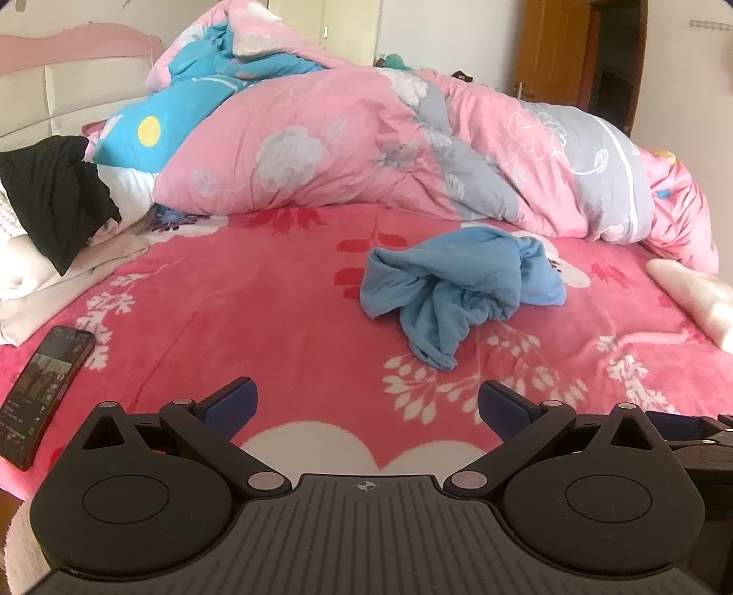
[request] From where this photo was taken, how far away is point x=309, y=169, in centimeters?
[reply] 47cm
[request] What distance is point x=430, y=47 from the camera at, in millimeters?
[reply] 1864mm
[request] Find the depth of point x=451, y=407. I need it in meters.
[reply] 0.26m
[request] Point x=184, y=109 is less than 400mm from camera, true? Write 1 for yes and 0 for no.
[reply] 0
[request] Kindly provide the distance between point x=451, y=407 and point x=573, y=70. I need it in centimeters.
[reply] 261cm
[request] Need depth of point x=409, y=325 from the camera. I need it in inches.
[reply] 12in
